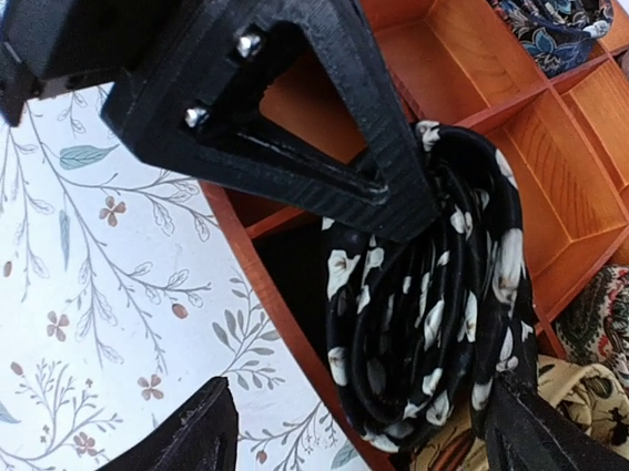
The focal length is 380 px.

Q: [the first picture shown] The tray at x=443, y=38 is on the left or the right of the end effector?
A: right
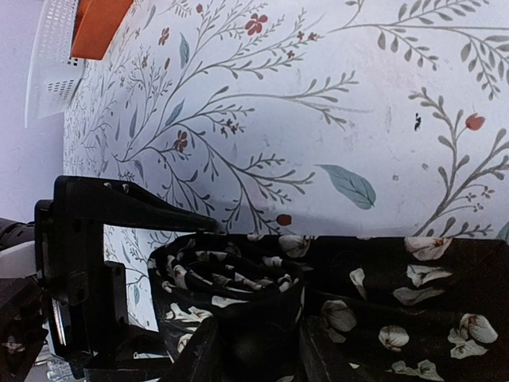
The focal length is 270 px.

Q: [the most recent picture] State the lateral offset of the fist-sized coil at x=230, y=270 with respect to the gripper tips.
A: left 0.012 m
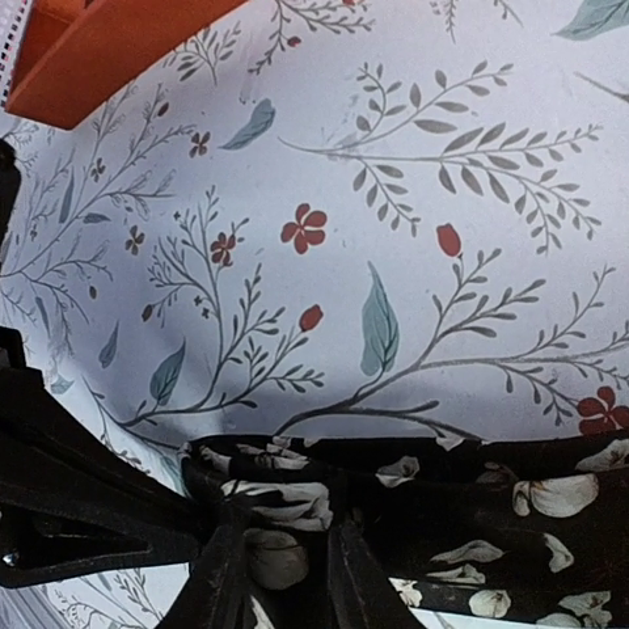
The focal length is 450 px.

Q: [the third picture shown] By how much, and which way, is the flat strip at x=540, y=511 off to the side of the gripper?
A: right 0.057 m
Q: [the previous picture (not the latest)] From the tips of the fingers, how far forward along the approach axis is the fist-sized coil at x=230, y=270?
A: about 0.019 m
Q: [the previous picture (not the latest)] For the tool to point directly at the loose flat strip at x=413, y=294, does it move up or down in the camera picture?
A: up
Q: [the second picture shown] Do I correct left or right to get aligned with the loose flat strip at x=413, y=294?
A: right
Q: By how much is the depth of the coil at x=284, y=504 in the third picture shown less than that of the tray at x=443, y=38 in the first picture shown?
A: 0.112 m
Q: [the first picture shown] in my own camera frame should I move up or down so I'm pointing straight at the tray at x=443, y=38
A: up
